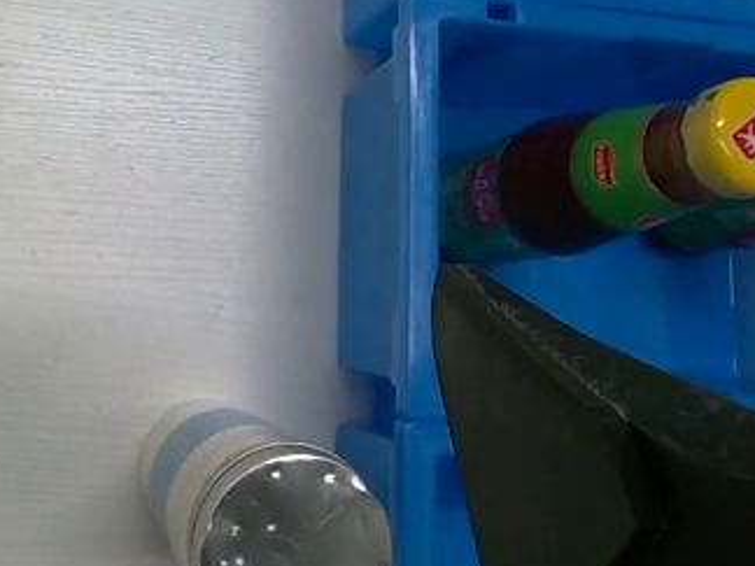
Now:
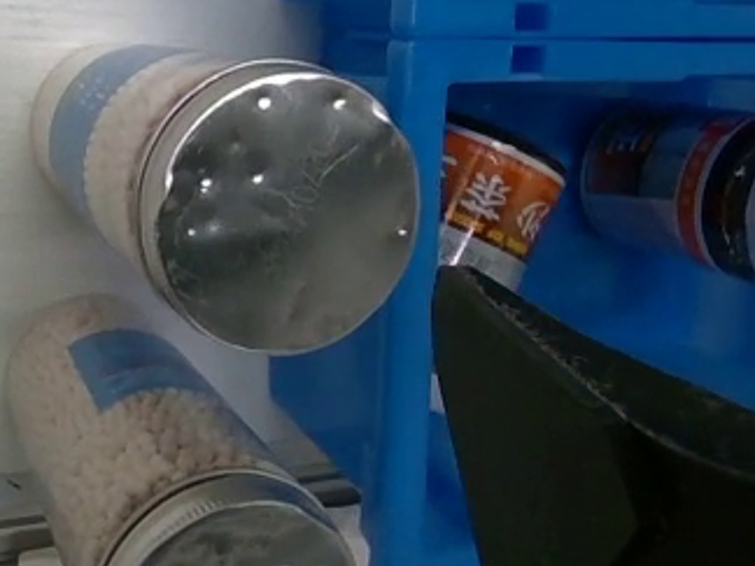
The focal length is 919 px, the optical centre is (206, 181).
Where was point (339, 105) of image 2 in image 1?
[329, 478]
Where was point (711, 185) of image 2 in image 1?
hidden
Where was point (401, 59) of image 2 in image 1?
[403, 435]
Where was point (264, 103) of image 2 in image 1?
[276, 475]
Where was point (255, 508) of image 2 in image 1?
out of view
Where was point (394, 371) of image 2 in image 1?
out of view
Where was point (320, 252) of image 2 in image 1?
out of view
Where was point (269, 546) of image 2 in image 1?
out of view
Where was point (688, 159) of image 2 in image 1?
hidden
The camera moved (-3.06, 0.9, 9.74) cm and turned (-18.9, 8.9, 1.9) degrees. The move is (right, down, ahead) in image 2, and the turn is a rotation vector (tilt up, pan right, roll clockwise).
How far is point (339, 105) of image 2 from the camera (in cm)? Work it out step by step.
Match in image 1: (329, 478)
Lens distortion: small
Without the rotation = (329, 478) rotated by (18.9, -8.9, -1.9) degrees = (186, 162)
Parallax in x = 186 - 339 = -153 px
Pixels from centre = 186 - 206 = -20 px
Depth = (focal length × move right - pixels from centre × move ahead) / parallax = (919 × (-3.06) - (-20) × 9.74) / (-153) = (-2812.14 - (-194.8)) / (-153) = -2617.34 / (-153) = 17.1 cm
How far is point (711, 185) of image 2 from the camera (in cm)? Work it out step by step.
Match in image 1: hidden, so can't triangulate
Estimated depth ≈ 31.1 cm
